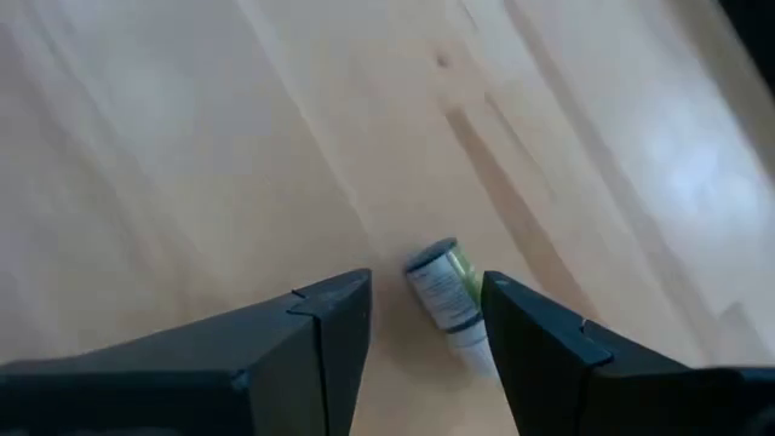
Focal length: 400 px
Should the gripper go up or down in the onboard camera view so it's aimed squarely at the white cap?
Go down.
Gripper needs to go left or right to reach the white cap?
Right.
